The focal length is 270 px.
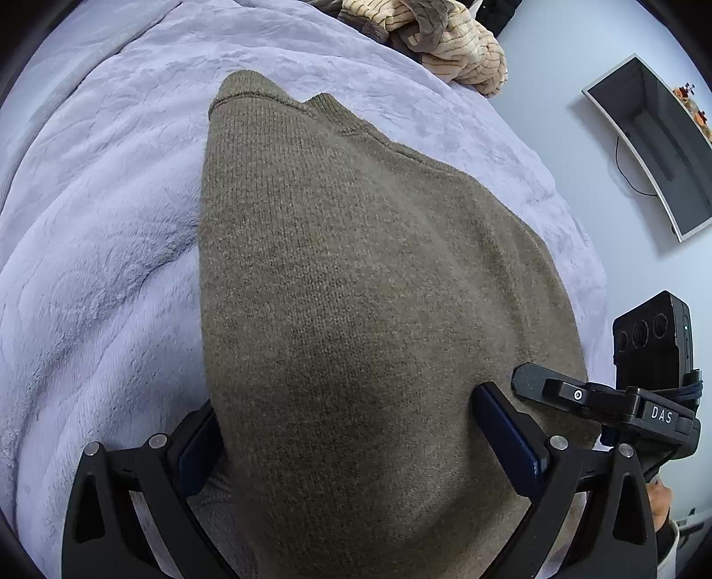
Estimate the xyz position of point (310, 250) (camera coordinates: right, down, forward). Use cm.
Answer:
(-1.2, -1.4, 7.0)

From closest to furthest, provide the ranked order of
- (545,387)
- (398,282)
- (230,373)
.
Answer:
(230,373), (398,282), (545,387)

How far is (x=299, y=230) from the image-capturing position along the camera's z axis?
0.071 meters

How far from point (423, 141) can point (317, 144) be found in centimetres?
13.4

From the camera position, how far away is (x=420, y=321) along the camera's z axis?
0.084 m

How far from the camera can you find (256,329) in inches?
2.48

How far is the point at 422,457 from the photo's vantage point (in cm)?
7.8

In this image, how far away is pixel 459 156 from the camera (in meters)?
0.202

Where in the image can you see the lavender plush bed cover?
[98, 267]

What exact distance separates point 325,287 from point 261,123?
0.064 metres

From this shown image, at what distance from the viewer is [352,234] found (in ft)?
0.255

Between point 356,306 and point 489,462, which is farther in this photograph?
point 489,462

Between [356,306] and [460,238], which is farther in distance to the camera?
[460,238]

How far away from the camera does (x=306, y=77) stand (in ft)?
0.471

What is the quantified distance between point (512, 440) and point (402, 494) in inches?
1.52

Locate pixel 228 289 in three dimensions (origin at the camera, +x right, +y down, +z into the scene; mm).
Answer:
(-34, -4, 66)

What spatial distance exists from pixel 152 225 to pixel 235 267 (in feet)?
0.181

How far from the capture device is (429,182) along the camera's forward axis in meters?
0.133

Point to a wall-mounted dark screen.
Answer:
(654, 147)

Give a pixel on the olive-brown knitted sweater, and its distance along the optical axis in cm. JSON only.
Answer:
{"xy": [356, 290], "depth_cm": 7.1}
